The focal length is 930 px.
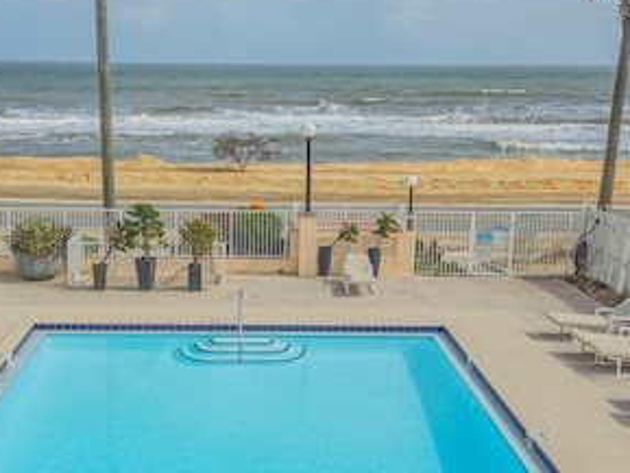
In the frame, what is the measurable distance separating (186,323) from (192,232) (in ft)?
8.24

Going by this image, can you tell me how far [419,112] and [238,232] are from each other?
58.0m

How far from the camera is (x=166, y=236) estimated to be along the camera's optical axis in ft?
54.3

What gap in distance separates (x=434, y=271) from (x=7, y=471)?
10.3m

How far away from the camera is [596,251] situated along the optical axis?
677 inches

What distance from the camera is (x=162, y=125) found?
6290 cm

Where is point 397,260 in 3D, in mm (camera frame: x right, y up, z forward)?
(1529, -458, 17490)

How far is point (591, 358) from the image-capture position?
41.7 ft

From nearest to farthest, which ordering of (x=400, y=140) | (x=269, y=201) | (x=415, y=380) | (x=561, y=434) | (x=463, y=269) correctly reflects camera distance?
(x=561, y=434)
(x=415, y=380)
(x=463, y=269)
(x=269, y=201)
(x=400, y=140)

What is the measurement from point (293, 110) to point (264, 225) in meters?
56.8

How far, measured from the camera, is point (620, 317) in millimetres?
13349

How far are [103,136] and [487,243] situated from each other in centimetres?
768

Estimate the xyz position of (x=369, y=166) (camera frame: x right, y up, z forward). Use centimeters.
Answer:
(245, 319, 4317)

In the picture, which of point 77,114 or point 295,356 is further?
point 77,114

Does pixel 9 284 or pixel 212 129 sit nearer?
pixel 9 284

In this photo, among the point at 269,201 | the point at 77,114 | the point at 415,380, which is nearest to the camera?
the point at 415,380

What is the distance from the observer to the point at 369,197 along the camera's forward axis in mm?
32285

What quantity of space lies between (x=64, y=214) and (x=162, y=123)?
47.7m

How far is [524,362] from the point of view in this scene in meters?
12.4

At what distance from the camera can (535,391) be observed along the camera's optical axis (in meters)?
11.3

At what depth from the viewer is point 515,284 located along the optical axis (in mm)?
17268

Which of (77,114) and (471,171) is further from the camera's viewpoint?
(77,114)

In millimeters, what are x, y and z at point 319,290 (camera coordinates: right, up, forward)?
(60, -956, 16163)
